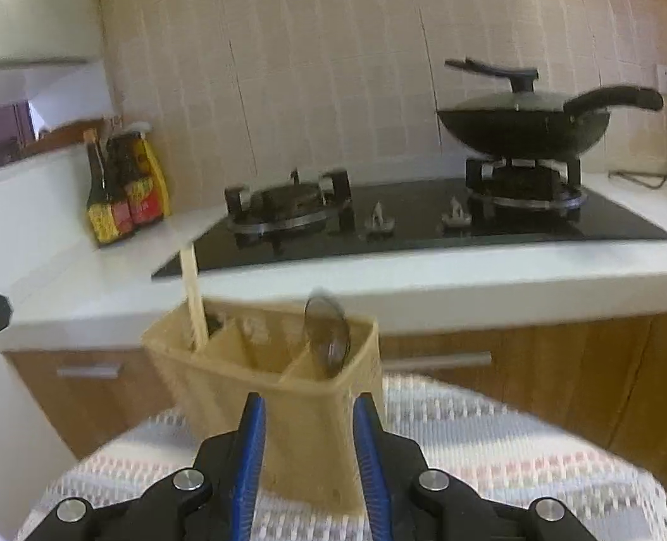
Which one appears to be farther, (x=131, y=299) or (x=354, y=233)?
(x=354, y=233)

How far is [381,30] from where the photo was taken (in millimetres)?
769

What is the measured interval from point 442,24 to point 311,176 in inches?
19.50

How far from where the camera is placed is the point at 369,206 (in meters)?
0.638

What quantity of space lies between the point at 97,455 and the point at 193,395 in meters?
0.213

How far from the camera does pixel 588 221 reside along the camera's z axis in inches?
17.97

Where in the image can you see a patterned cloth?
(535, 472)

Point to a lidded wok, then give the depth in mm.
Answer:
(523, 124), 473 mm

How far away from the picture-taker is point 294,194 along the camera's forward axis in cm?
65.3

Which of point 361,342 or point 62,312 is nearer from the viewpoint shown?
point 361,342

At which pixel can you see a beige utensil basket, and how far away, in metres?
(313, 440), 0.225 metres

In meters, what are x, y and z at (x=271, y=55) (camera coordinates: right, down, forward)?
(-0.137, -0.516, 0.818)

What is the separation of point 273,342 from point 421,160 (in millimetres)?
707

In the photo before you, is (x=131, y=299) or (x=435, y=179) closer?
(x=131, y=299)

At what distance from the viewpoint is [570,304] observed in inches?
13.49

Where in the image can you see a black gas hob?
(439, 219)

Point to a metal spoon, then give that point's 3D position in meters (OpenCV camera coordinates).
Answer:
(328, 332), at (-0.003, 0.040, 0.248)

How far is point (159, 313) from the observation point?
40.7cm

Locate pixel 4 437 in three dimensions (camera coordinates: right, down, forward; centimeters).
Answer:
(-58.8, 28.0, 46.1)

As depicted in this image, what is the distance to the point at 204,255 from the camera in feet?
1.794

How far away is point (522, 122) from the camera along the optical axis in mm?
472

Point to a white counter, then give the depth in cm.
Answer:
(439,276), 37.4 cm

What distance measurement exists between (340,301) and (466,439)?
0.176 m
